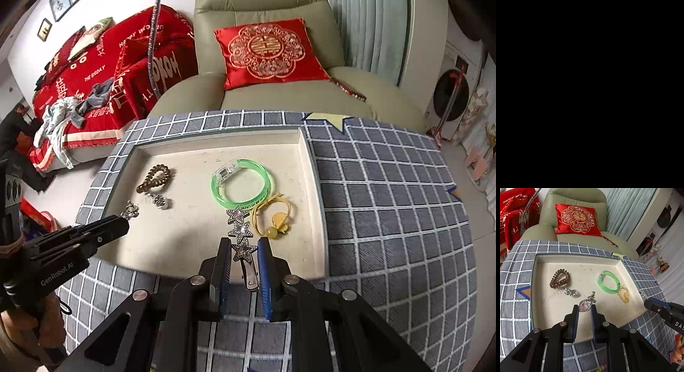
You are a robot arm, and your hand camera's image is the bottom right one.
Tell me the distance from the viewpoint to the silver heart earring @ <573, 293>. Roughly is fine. Approx. 19 cm.
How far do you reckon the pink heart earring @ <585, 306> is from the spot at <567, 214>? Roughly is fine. Approx. 76 cm.
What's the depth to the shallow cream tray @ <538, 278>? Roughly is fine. Approx. 18 cm.
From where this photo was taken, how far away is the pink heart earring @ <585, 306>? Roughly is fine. Approx. 13 cm.
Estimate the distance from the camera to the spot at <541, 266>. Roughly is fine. Approx. 20 cm.
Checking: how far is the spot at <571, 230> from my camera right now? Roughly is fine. Approx. 59 cm.
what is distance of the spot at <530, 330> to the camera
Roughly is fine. Approx. 11 cm.
